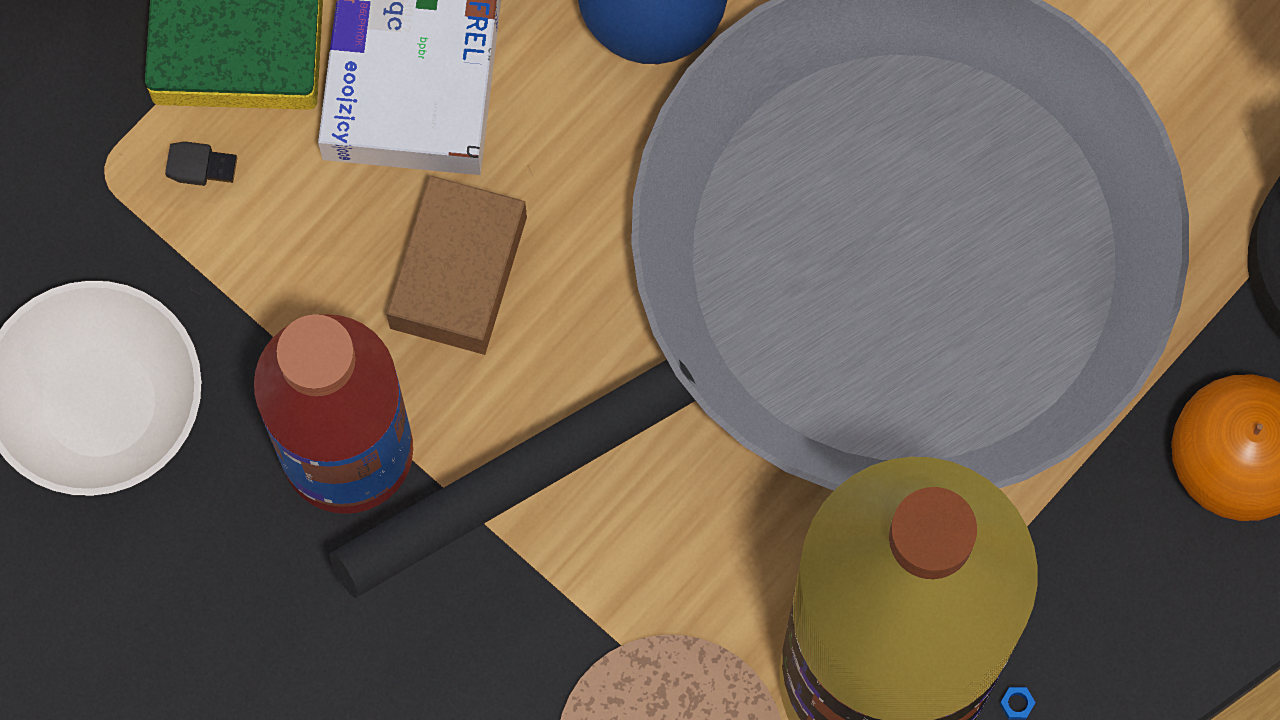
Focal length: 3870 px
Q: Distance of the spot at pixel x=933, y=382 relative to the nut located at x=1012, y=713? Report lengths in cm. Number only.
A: 15
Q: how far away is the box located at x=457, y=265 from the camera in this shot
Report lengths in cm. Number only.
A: 168
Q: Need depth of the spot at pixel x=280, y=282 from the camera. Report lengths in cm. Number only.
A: 170
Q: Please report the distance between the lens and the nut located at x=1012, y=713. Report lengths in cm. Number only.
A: 165
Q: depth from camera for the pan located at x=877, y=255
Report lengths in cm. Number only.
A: 170
